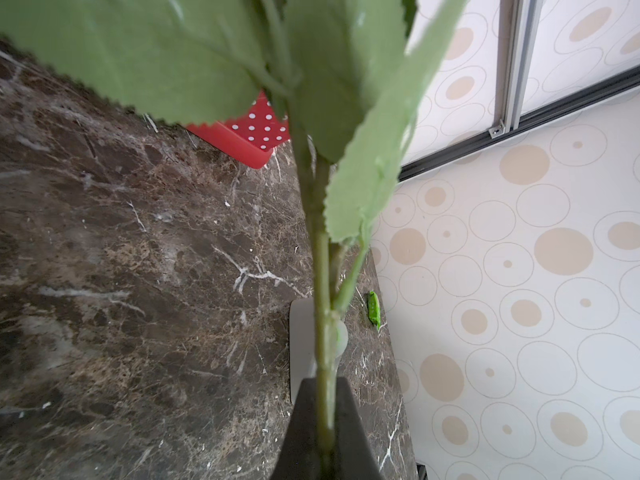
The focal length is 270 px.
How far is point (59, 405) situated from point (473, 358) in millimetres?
757

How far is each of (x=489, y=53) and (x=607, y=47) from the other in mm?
251

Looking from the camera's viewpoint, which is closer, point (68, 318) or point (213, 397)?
point (68, 318)

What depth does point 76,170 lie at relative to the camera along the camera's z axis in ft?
0.622

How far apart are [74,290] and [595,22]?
0.837 m

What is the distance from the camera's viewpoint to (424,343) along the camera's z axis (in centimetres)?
72.3

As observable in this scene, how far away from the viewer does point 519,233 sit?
26.27 inches

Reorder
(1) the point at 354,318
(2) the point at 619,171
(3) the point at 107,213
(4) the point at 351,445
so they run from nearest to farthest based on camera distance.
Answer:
(4) the point at 351,445 < (3) the point at 107,213 < (1) the point at 354,318 < (2) the point at 619,171

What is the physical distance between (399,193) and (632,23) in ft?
1.772

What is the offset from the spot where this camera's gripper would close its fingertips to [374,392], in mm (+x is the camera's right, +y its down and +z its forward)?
(105, 226, 427)

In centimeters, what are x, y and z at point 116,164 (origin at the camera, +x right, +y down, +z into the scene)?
(-16.2, -5.6, 21.5)

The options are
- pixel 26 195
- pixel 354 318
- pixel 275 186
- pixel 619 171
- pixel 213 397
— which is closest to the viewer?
pixel 26 195

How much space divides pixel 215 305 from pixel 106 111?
0.177 m

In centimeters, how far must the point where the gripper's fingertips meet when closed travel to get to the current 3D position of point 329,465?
3.2

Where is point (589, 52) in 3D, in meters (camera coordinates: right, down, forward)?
(0.550, -0.359, 0.544)

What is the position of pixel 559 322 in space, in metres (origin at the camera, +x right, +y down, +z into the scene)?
(0.536, 0.173, 0.598)

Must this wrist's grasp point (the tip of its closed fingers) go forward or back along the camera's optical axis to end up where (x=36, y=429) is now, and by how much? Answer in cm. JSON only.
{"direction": "forward", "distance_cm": 4.6}

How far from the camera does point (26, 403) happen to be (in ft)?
0.462

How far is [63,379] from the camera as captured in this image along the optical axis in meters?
0.155

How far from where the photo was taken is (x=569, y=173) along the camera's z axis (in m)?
0.640

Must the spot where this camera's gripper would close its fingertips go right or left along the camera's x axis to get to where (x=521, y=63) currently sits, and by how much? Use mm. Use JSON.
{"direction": "right", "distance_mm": 383}

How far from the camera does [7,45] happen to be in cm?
17.5

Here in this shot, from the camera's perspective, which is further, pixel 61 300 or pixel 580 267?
pixel 580 267

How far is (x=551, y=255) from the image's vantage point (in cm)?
62.8

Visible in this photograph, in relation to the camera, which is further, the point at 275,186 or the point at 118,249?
the point at 275,186

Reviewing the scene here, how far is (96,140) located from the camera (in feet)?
0.677

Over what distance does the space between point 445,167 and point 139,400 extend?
32.99 inches
